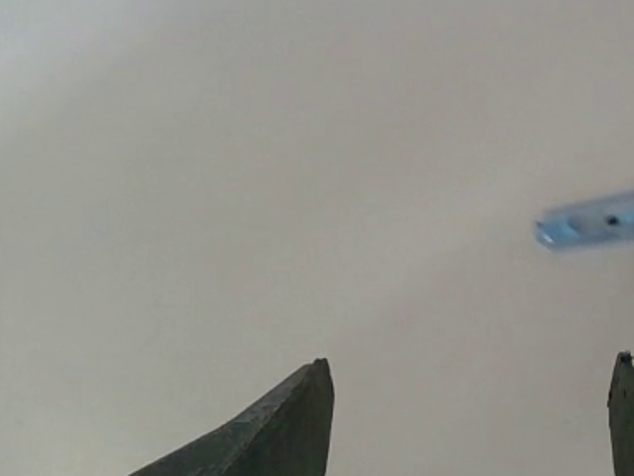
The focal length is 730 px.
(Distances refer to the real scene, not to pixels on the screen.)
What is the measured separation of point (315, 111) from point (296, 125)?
0.55 inches

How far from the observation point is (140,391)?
0.400m

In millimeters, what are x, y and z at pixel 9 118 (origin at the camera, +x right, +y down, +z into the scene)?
(-192, -75, 527)

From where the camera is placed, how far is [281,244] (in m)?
0.419

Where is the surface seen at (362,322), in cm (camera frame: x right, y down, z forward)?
(2.4, 4.4, 38.1)

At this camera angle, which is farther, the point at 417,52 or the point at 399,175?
the point at 417,52

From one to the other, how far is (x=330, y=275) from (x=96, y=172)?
171 mm

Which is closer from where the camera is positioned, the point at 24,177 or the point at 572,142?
the point at 572,142

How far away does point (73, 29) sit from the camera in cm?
55.5

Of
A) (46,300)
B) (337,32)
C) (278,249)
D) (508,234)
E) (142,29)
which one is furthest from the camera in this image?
(142,29)

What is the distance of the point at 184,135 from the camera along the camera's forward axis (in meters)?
0.479

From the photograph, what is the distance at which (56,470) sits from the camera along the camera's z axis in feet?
1.289

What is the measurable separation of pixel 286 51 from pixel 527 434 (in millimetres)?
291

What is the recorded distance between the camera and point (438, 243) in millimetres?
391

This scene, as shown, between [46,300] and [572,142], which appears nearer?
[572,142]

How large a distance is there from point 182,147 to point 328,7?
0.133m

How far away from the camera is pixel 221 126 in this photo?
18.68 inches

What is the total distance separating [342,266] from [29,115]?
24.8cm

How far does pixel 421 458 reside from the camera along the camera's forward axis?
1.107 feet

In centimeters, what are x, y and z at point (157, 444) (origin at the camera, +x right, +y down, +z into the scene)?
(-7.8, 10.5, 38.3)

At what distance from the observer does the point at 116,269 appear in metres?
0.443

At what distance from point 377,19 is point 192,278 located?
0.204 meters

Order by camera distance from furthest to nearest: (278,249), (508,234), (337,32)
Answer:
(337,32)
(278,249)
(508,234)
